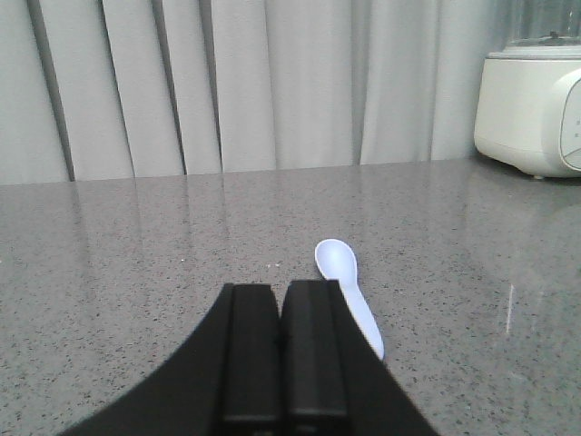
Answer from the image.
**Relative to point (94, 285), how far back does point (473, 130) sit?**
34.3 centimeters.

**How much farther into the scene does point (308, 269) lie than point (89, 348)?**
9.5 centimeters.

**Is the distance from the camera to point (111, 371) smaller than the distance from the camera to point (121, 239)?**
Yes.

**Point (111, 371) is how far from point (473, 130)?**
67.1 centimeters.

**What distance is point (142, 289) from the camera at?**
40.1 centimeters.

